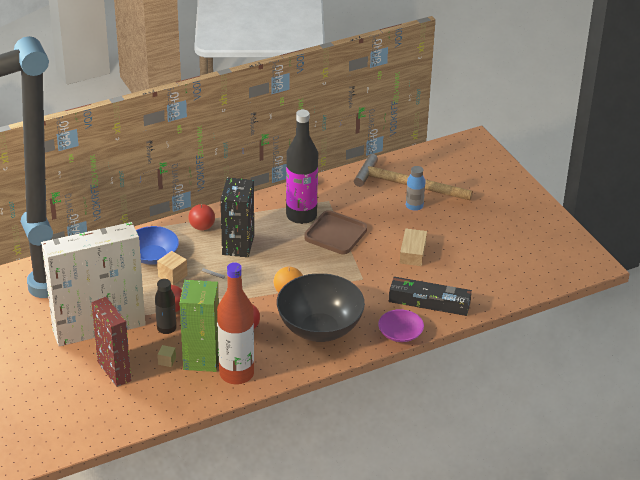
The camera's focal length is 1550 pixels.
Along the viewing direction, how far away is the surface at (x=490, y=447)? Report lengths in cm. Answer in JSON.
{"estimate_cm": 444}
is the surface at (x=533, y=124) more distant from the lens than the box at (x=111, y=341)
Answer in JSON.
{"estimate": true}
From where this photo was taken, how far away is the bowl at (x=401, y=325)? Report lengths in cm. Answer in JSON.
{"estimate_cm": 349}
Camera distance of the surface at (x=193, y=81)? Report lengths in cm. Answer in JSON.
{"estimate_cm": 395}
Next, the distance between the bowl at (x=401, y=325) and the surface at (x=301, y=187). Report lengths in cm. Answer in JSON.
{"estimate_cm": 44}
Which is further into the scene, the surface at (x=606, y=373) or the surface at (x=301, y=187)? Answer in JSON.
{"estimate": "surface at (x=606, y=373)"}
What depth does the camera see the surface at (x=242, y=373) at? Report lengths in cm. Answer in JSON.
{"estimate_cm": 333}
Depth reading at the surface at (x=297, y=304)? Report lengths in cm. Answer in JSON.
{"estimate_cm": 352}
